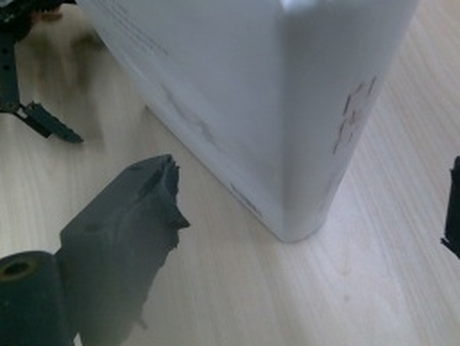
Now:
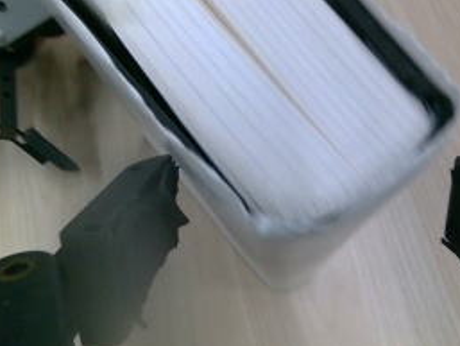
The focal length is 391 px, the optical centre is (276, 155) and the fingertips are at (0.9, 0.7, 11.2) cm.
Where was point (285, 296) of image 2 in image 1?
[296, 247]
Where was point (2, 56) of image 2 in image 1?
out of view
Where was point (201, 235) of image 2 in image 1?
[209, 196]
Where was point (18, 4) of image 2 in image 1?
out of view
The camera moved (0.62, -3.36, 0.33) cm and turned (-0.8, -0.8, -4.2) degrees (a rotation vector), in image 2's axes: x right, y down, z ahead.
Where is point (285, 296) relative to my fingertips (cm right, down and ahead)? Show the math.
Match in image 1: (296, 247)
Lens distortion: small
Corrected for the turn = (296, 247) rotated by (0.8, 0.8, 4.2) degrees = (295, 243)
Parallax in y = 243 - 296 = -53 px
Pixels from centre = 243 - 155 = 88 px
Depth = (focal length · move down - pixels from centre · move ahead) / parallax = (391 · (-3.36) - 88 · 0.33) / (-53) = (-1313.76 - 29.04) / (-53) = -1342.8 / (-53) = 25.3 cm
Right of the camera = (x - centre x) · depth / focal length = (285 - 276) · 25.3 / 391 = 0.6 cm
Down from the camera = (y - centre y) · depth / focal length = (296 - 155) · 25.3 / 391 = 9.1 cm
Offset = (right, down, depth) - fingertips = (0.6, 9.1, 25.3) - (0.9, 0.7, 11.2) = (-0.3, 8.4, 14.1) cm
Would the fingertips close on that exact spot? no
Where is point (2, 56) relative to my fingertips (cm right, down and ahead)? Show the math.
Match in image 1: out of view, so can't triangulate
Depth by eye ≈ 23.5 cm
Right of the camera ≈ -16.7 cm
Down from the camera ≈ -6.0 cm
Offset = (right, down, depth) - fingertips = (-16.7, -6.0, 23.5) - (0.9, 0.7, 11.2) = (-17.6, -6.7, 12.3) cm
Would the fingertips close on that exact spot? no
